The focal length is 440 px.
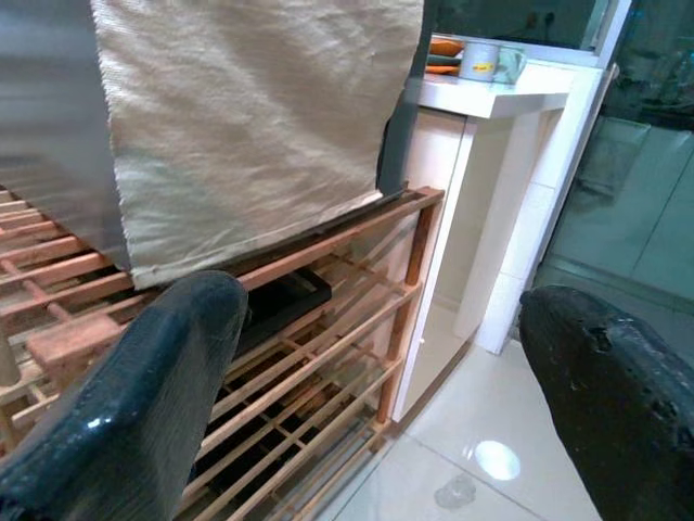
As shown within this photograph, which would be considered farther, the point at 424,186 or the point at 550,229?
the point at 550,229

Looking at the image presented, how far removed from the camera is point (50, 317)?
33.5 cm

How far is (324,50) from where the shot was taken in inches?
14.98

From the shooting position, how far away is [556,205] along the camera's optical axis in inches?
43.48

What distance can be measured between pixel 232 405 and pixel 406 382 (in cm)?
46.5

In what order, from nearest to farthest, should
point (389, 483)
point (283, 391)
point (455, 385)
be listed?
1. point (283, 391)
2. point (389, 483)
3. point (455, 385)

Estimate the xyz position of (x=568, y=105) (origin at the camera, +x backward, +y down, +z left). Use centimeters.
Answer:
(-100.6, -34.7, -51.4)

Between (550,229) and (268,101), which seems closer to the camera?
(268,101)

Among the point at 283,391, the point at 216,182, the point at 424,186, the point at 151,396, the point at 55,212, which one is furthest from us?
the point at 424,186

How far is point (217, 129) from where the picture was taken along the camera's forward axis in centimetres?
33.0

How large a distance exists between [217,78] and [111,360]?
0.296m

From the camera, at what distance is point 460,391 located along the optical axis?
1110 mm

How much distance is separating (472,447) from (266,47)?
0.937 m

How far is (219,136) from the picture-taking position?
33.4cm

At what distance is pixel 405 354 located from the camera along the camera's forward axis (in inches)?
33.98

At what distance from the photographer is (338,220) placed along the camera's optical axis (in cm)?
51.7

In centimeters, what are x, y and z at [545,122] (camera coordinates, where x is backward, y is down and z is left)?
(-98.6, -30.3, -45.2)

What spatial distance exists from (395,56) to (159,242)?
1.012ft

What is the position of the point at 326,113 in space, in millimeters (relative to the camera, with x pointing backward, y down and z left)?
(-419, -136, 19)

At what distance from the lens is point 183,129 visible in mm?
310

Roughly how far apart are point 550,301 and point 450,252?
0.731 m

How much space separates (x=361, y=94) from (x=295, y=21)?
118mm

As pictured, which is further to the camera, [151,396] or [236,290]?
[236,290]
